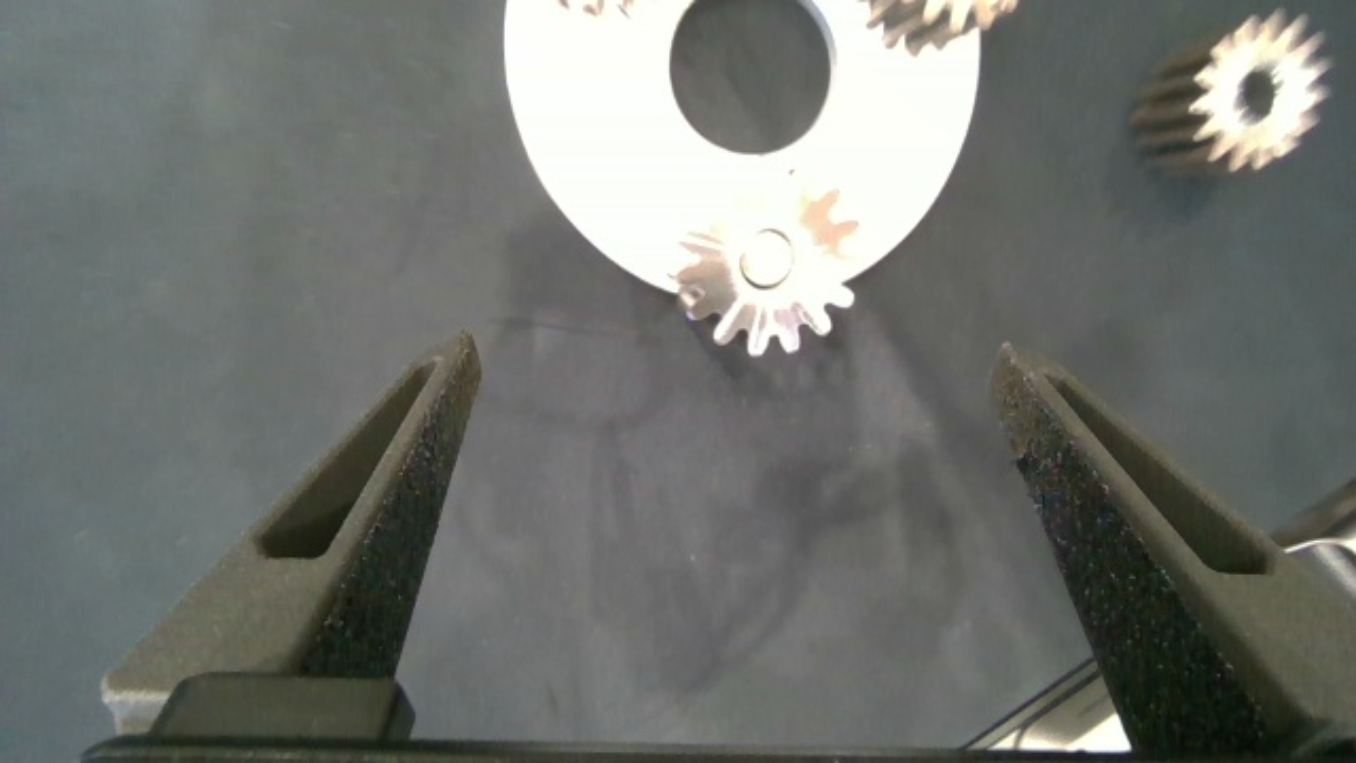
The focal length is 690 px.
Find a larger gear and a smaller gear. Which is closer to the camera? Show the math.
Larger gear: pixel (759, 282), depth ≈ 18.7 cm
Smaller gear: pixel (1225, 115), depth ≈ 21.0 cm
Compare the depths: 18.7 < 21.0
Closer: larger gear
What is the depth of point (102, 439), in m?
0.204
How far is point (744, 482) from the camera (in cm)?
23.7
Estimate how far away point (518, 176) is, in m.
0.205
